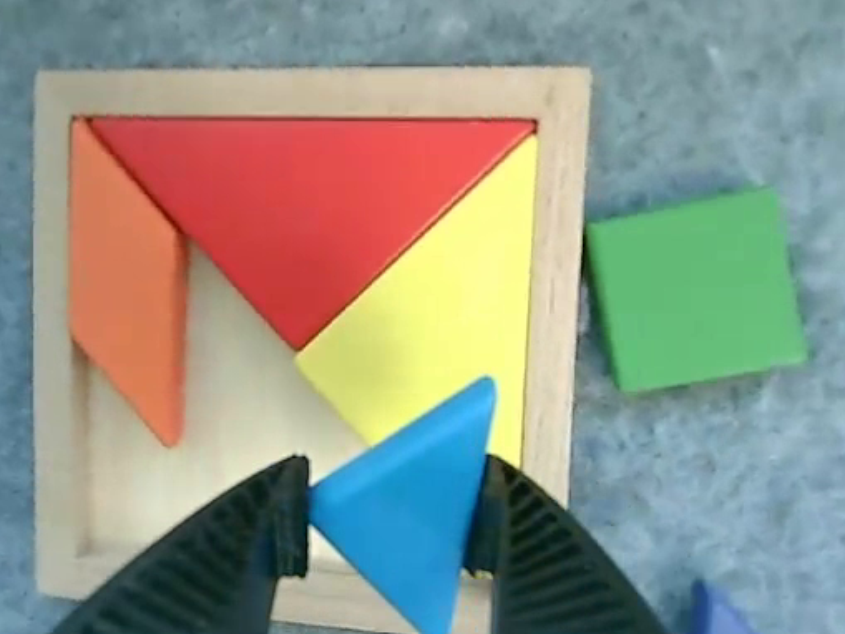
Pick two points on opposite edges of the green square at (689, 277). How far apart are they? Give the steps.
Real span: about 3.5 cm
Edges: (676, 204), (708, 381)
Span in the image = sqrt((708 - 676)^2 + (381 - 204)^2) = 180 px
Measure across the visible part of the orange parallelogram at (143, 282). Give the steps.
Real span: about 2.7 cm
Edges: (68, 282), (186, 282)
Span in the image = 186 - 68 = 118 px
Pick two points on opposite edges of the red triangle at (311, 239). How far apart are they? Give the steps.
Real span: about 4.6 cm
Edges: (311, 337), (312, 120)
Span in the image = sqrt((312 - 311)^2 + (337 - 120)^2) = 217 px
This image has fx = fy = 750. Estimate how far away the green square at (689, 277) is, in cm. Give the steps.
Depth = focal length * real span / span in the image = 750 * 3.5 / 180 = 14.6 cm
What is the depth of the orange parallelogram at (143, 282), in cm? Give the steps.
Depth = focal length * real span / span in the image = 750 * 2.7 / 118 = 17.2 cm
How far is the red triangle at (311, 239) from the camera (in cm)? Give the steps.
Depth = focal length * real span / span in the image = 750 * 4.6 / 217 = 15.9 cm
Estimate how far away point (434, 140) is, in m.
0.154
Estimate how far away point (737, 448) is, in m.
0.158
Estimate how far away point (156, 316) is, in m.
0.167
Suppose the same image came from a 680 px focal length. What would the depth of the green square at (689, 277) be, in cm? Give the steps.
Depth = focal length * real span / span in the image = 680 * 3.5 / 180 = 13.2 cm
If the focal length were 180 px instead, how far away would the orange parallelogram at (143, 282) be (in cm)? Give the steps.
Depth = focal length * real span / span in the image = 180 * 2.7 / 118 = 4.1 cm
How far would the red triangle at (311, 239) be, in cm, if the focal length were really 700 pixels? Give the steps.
Depth = focal length * real span / span in the image = 700 * 4.6 / 217 = 14.8 cm
